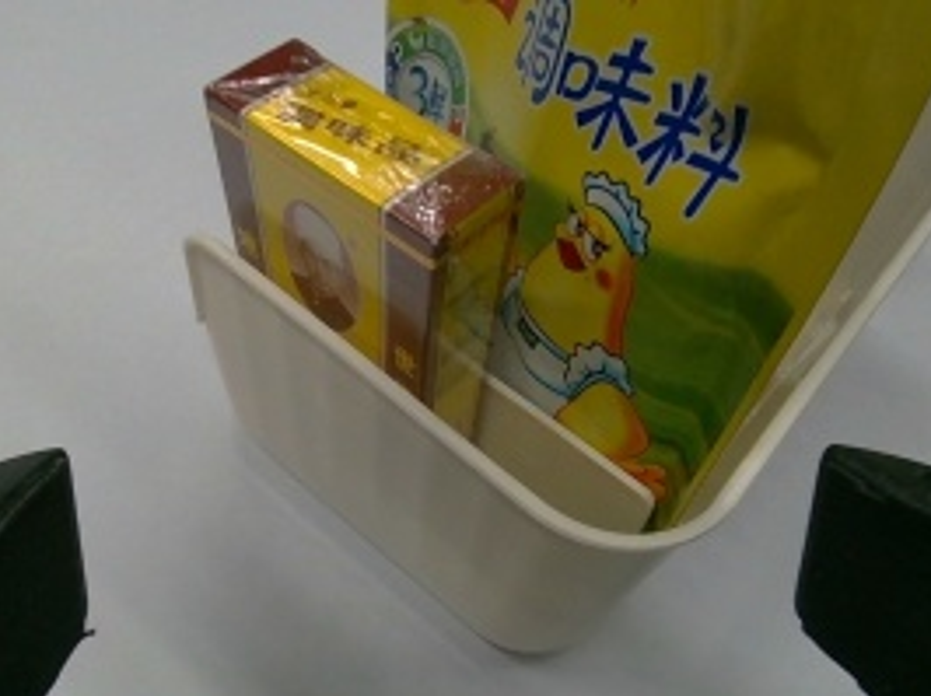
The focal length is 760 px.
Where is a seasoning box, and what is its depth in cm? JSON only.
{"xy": [372, 208], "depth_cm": 13.0}
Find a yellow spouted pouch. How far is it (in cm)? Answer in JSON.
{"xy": [698, 120], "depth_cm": 12.1}
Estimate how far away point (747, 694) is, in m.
0.210
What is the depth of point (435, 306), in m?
0.137
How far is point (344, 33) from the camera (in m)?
0.392
